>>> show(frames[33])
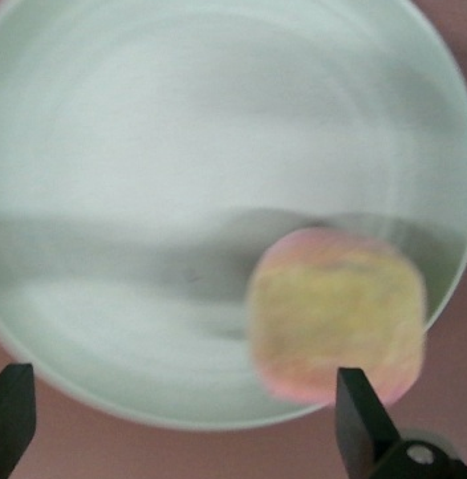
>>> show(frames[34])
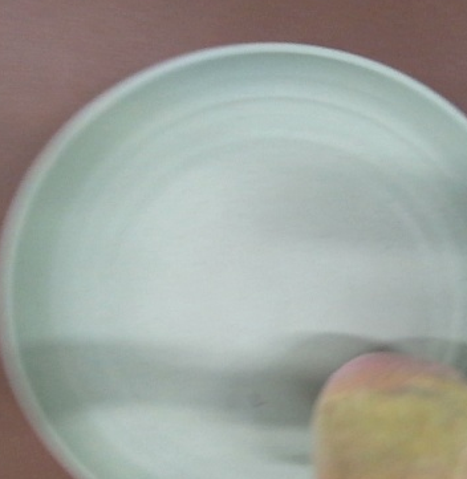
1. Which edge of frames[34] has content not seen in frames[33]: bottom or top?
Top.
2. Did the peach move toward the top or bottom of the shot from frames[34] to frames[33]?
Top.
